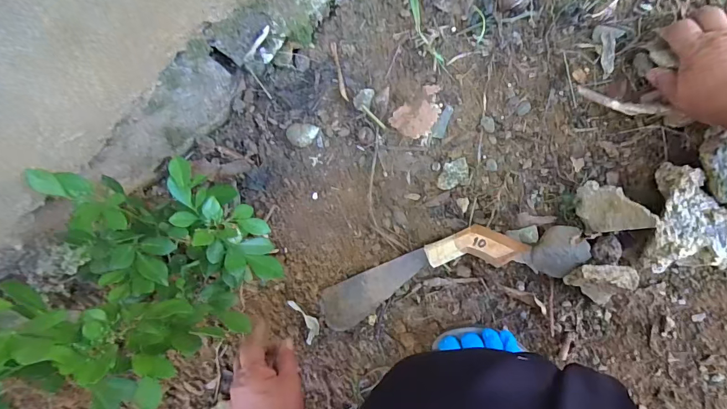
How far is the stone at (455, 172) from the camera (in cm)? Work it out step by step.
Edges: (451, 160), (451, 189)
Physical span: about 3.7 cm
Span in the image = 189 - 160 = 29 px
Focal length: about 400 px
Distance from the camera = focal length * physical span / span in the image = 400 * 3.7 / 29 = 51.0 cm
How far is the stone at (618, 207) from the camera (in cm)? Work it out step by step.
Edges: (581, 221), (656, 215)
Physical span: about 8.4 cm
Span in the image = sqrt((656 - 581)^2 + (221 - 215)^2) = 75 px
Distance from the camera = focal length * physical span / span in the image = 400 * 8.4 / 75 = 44.8 cm
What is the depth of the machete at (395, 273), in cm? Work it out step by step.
Edges: (322, 316), (514, 238)
Physical span: about 26.6 cm
Span in the image = sqrt((514 - 322)^2 + (316 - 238)^2) = 207 px
Distance from the camera = focal length * physical span / span in the image = 400 * 26.6 / 207 = 51.4 cm
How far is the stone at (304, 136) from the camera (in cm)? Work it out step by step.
Edges: (285, 132), (319, 132)
Physical span: about 4.4 cm
Span in the image = 319 - 285 = 34 px
Distance from the camera = focal length * physical span / span in the image = 400 * 4.4 / 34 = 51.8 cm
